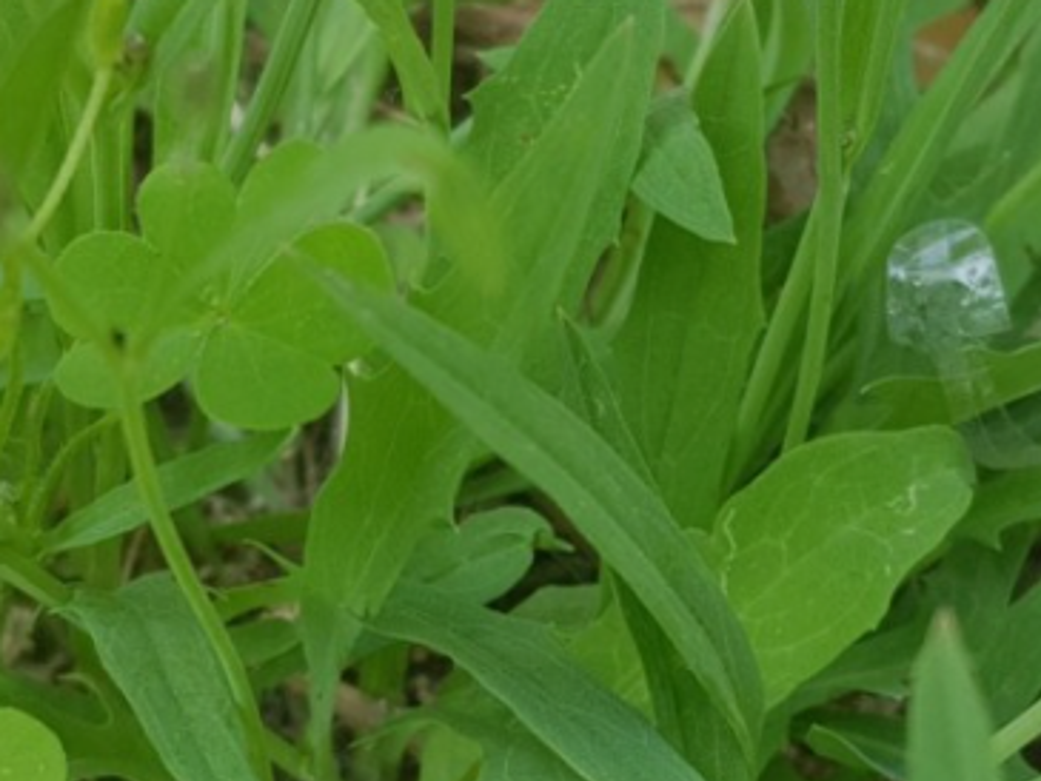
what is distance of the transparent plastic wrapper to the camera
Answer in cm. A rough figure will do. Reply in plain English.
The photo places the transparent plastic wrapper at a depth of 43 cm.
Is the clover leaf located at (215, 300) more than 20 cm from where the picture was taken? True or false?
true
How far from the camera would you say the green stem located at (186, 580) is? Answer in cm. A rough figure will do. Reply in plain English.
In this image, the depth of the green stem located at (186, 580) is roughly 35 cm.
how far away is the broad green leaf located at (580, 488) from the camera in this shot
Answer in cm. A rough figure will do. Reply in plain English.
Looking through the camera, the broad green leaf located at (580, 488) is about 35 cm away.
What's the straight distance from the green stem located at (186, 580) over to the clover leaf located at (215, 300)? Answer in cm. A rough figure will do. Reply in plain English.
The real-world distance between the green stem located at (186, 580) and the clover leaf located at (215, 300) is approximately 3 cm.
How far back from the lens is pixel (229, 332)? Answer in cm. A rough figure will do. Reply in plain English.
Pixel (229, 332) has a depth from the camera of 36 cm.
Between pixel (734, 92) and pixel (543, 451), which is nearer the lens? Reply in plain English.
Of pixel (543, 451) and pixel (734, 92), the one in front from the camera's view is pixel (543, 451).
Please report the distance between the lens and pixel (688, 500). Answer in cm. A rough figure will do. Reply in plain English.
The z-distance from the camera to pixel (688, 500) is 43 cm.
